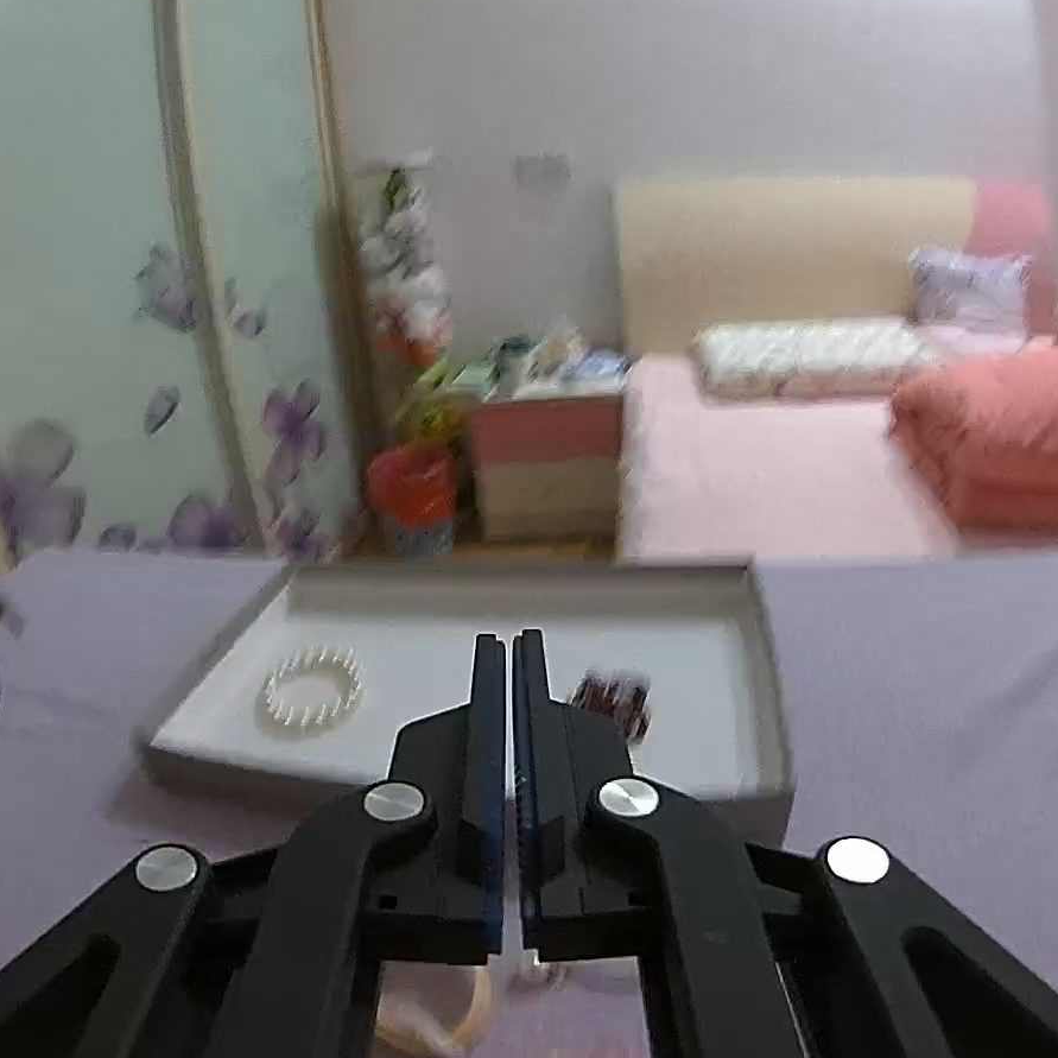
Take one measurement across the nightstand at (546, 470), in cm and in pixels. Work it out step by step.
Physical span ≈ 46.9 cm
Opposite edges: (544, 382), (549, 537)
Apparent span = sqrt((549 - 544)^2 + (537 - 382)^2) = 155 px
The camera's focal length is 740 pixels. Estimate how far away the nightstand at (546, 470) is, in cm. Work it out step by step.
Depth = focal length * physical span / apparent span = 740 * 46.9 / 155 = 223.9 cm
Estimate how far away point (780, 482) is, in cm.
136.6
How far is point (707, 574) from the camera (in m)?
0.459
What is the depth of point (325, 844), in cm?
6.8
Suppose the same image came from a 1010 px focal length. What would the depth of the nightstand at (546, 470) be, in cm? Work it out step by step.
Depth = focal length * physical span / apparent span = 1010 * 46.9 / 155 = 305.6 cm
